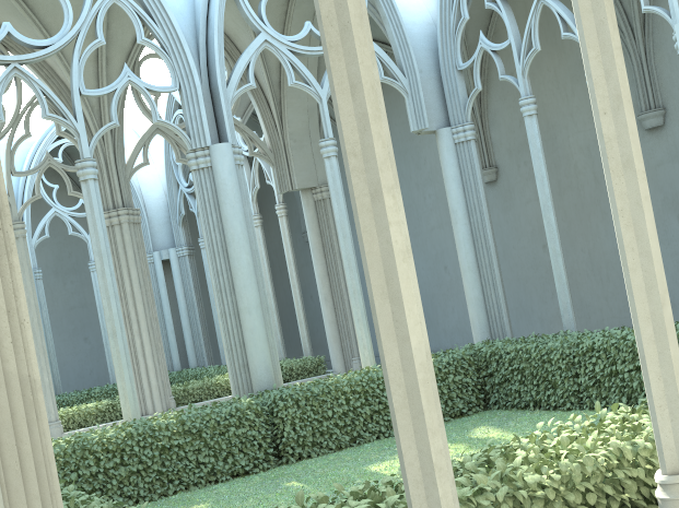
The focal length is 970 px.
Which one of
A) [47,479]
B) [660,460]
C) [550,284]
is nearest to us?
[47,479]

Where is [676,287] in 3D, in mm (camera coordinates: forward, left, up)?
(16435, -5752, -578)

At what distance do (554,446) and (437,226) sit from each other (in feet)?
56.7

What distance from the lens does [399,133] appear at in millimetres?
23233

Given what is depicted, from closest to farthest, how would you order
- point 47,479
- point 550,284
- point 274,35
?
point 47,479 → point 274,35 → point 550,284

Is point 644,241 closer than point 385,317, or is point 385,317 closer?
point 385,317

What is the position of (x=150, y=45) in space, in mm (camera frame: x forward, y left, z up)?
(12257, 2357, 2601)

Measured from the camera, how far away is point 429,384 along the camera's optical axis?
352 centimetres

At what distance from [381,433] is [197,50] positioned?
17.9 feet

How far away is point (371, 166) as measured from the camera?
356 centimetres

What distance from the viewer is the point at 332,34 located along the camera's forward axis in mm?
3600

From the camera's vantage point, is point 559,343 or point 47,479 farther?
point 559,343

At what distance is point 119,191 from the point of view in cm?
1640

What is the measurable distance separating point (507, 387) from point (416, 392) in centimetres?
909

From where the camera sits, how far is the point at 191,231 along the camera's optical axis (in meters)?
30.5

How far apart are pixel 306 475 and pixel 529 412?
3137 millimetres

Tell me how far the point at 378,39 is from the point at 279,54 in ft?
27.8

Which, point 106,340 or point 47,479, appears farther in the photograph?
point 106,340

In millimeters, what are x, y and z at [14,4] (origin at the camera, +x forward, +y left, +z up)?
(14868, 4889, 3750)

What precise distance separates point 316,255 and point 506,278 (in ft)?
15.0

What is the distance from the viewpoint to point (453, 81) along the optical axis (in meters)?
14.2

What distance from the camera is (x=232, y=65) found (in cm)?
1792

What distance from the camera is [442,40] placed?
14.2m
